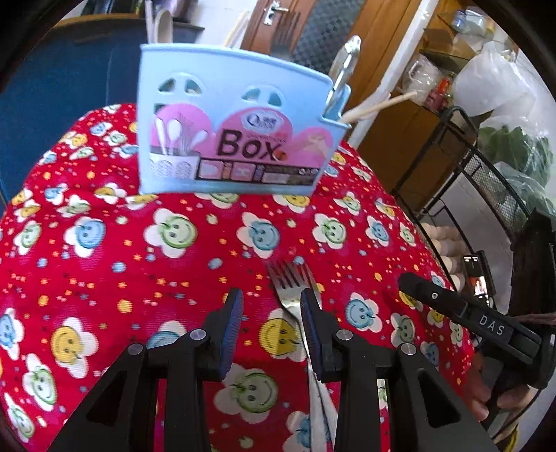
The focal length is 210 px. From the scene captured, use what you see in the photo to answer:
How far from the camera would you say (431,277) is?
217 millimetres

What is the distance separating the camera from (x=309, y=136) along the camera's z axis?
0.563 feet

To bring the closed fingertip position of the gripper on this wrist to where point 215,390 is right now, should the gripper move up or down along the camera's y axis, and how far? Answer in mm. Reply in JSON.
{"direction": "down", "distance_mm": 53}

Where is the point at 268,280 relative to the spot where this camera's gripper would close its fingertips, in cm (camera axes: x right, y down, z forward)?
(-0.4, -0.3, 3.1)

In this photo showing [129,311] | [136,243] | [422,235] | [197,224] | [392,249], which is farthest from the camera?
[422,235]

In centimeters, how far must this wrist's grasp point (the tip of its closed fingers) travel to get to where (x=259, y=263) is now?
4.2

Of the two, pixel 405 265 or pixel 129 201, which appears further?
pixel 405 265

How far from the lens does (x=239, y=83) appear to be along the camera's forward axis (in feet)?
0.39

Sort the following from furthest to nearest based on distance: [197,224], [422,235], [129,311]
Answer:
[422,235]
[197,224]
[129,311]

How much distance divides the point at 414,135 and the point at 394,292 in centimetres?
92.2

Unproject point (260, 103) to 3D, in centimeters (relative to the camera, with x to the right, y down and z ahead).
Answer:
(-1.0, -9.9, 13.5)

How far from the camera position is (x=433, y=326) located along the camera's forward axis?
17.8cm

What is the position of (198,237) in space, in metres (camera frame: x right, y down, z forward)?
(-0.057, -0.001, 0.156)

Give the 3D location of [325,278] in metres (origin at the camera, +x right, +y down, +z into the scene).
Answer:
(0.044, 0.034, 0.179)

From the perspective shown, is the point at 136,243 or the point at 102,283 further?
the point at 136,243

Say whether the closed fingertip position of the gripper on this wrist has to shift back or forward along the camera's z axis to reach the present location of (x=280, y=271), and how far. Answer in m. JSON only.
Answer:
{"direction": "forward", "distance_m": 0.038}

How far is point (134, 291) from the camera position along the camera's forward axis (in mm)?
120

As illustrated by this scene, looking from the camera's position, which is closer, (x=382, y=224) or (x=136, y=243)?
(x=136, y=243)

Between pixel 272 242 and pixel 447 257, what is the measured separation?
1.291 feet

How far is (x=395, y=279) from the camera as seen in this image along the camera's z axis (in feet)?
0.66

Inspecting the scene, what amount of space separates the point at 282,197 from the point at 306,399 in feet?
0.58

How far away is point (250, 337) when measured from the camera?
4.99 inches

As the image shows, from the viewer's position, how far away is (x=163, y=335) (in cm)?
11.0

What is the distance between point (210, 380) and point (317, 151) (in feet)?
0.64

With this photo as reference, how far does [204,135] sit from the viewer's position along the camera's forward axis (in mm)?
144

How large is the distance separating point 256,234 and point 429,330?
0.21 metres

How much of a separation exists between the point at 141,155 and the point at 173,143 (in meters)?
0.03
